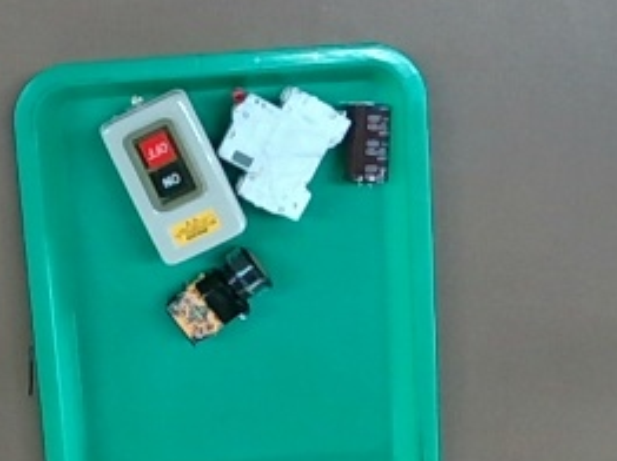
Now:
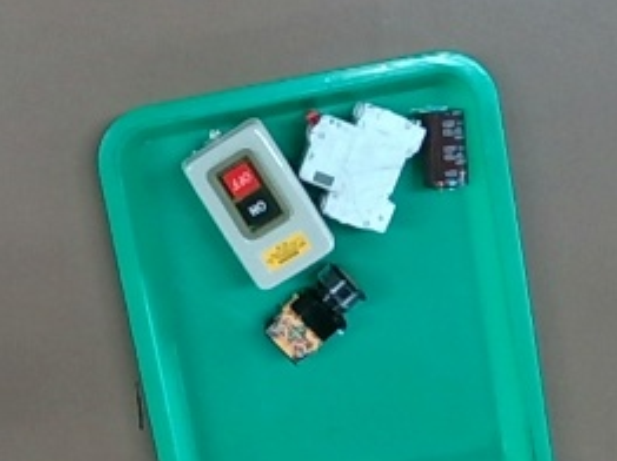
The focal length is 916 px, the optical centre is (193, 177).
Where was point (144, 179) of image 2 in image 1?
[60, 140]
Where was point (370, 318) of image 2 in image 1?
[275, 306]
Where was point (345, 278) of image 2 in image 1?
[253, 263]
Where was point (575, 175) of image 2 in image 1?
[494, 186]
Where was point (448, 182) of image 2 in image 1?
[367, 177]
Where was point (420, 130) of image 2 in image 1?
[345, 121]
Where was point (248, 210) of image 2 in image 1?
[161, 181]
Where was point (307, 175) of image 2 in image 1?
[226, 153]
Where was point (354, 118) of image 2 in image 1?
[280, 101]
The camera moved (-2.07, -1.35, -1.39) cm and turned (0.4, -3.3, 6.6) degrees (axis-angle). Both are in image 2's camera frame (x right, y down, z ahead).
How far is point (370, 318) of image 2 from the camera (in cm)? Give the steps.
Same point in image 1: (275, 306)
Lens distortion: small
With the camera's turn undone = (275, 306) rotated by (-0.4, 3.3, -6.6) degrees = (343, 300)
Parallax in x = 343 − 370 = -27 px
Pixels from centre = 343 − 193 = 150 px
Depth = (focal length × move right − pixels from centre × move ahead) / parallax = (916 × (-2.07) − 150 × (-1.39)) / (-27) = (-1896.12 − (-208.5)) / (-27) = -1687.62 / (-27) = 62.5 cm
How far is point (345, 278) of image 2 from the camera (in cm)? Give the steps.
Same point in image 1: (253, 263)
Lens distortion: small
With the camera's turn undone = (253, 263) rotated by (-0.4, 3.3, -6.6) degrees = (316, 259)
Parallax in x = 316 − 345 = -29 px
Pixels from centre = 316 − 193 = 123 px
Depth = (focal length × move right − pixels from centre × move ahead) / parallax = (916 × (-2.07) − 123 × (-1.39)) / (-29) = (-1896.12 − (-170.97)) / (-29) = -1725.15 / (-29) = 59.5 cm
